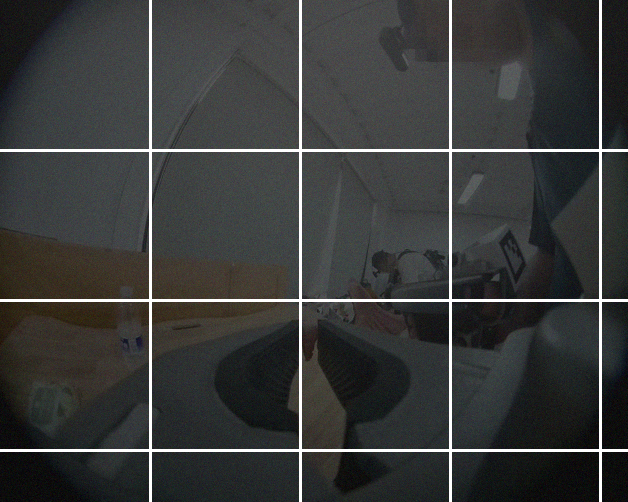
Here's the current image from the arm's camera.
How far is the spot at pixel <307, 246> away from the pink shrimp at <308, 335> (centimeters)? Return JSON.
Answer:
{"value_cm": 153}
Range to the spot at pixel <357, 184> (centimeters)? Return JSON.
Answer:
{"value_cm": 259}
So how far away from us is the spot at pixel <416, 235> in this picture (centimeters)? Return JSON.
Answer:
{"value_cm": 368}
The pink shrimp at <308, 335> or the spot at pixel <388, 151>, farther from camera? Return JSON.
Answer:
{"value": "spot at pixel <388, 151>"}
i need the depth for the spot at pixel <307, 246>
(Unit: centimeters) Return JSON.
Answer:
{"value_cm": 163}
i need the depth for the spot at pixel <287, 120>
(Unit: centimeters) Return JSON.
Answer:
{"value_cm": 116}
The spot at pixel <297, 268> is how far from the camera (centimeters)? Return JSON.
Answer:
{"value_cm": 153}
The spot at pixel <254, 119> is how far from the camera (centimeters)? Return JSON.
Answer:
{"value_cm": 91}
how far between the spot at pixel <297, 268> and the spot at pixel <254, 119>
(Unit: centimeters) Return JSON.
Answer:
{"value_cm": 142}
